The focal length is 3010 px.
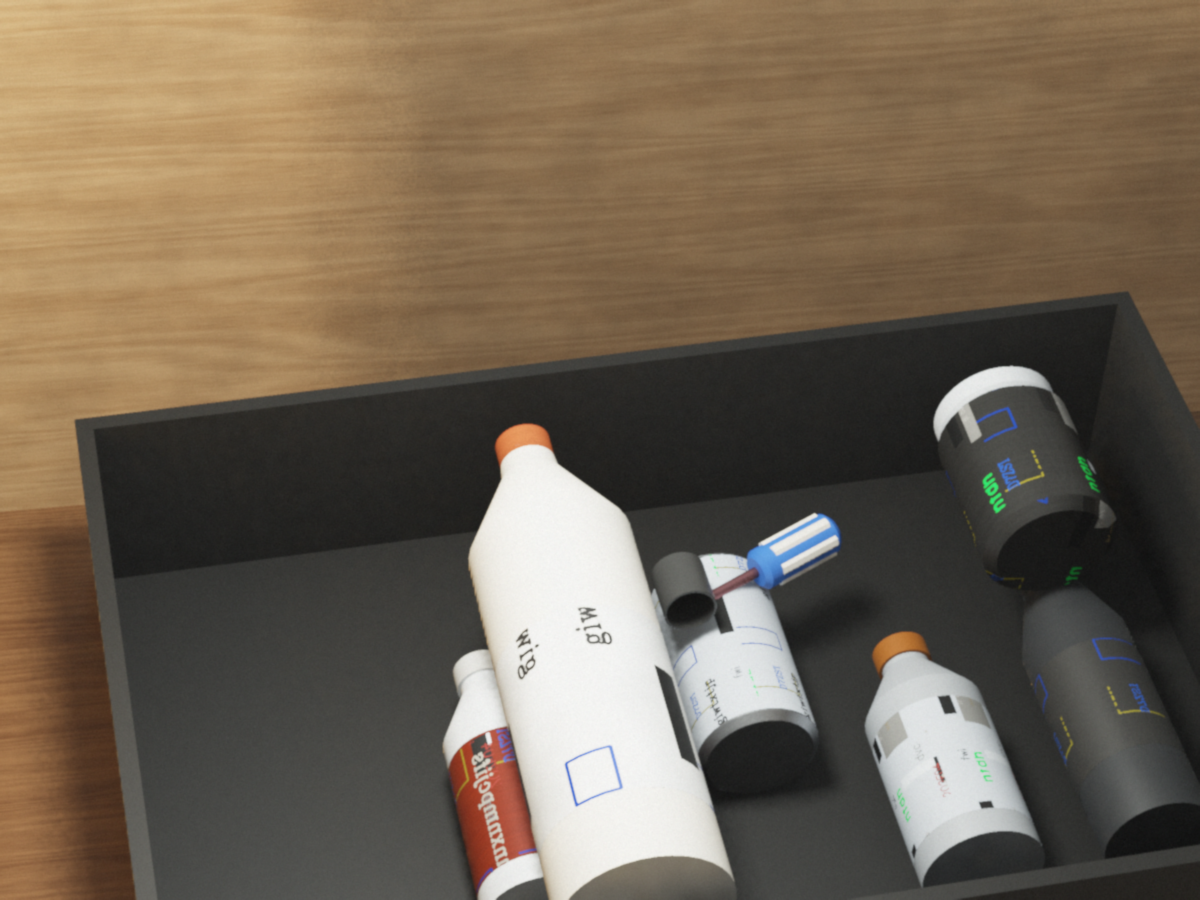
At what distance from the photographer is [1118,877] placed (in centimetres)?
142.3

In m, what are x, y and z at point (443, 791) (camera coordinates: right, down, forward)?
(-0.083, 0.181, 1.595)

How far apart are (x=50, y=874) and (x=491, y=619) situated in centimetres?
26.4

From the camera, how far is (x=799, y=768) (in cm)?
158.9

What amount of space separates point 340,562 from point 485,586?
0.620ft

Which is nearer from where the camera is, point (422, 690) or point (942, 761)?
point (942, 761)

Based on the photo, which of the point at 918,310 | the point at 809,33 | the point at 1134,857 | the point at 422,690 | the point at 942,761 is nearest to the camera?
the point at 1134,857

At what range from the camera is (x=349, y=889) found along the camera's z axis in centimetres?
154.6

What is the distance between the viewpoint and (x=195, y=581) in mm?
1699

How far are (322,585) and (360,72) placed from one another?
1.372 feet

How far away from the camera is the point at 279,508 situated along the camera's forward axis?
66.47 inches

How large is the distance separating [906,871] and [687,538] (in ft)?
0.862

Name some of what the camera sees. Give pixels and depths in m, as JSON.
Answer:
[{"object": "can", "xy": [741, 688], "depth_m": 1.567}, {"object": "cap", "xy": [684, 591], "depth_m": 1.571}]

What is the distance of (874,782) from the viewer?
1.608 metres

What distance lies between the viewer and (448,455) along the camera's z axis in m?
1.688

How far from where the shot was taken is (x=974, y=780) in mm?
1527

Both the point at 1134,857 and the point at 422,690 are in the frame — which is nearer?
the point at 1134,857

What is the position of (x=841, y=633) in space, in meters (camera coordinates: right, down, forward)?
(0.135, 0.103, 1.686)
